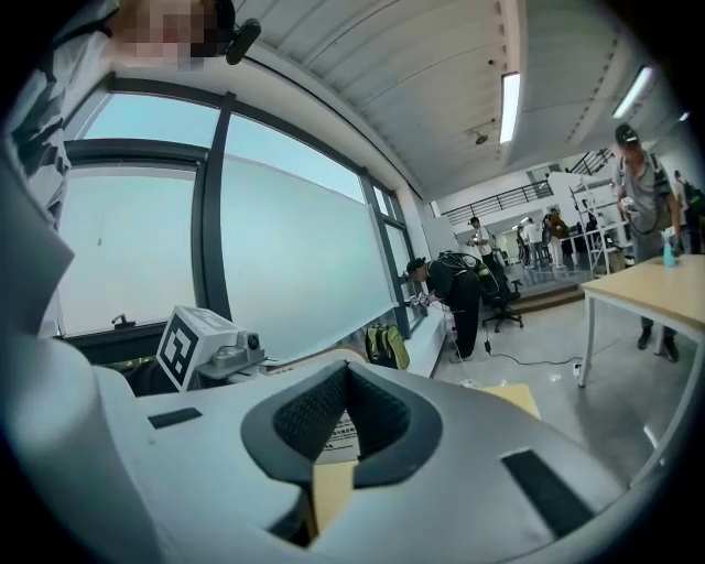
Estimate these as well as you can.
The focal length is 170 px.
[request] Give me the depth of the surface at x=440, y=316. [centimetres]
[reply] 223.8 centimetres
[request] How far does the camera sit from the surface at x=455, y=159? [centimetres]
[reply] 221.9 centimetres
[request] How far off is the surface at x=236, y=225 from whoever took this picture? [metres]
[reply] 0.746 metres
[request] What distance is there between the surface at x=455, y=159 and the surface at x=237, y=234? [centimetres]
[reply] 340.4 centimetres
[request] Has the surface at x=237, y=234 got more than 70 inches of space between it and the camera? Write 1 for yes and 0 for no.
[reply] 0
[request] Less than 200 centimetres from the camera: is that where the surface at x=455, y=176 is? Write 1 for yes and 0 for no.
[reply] 0
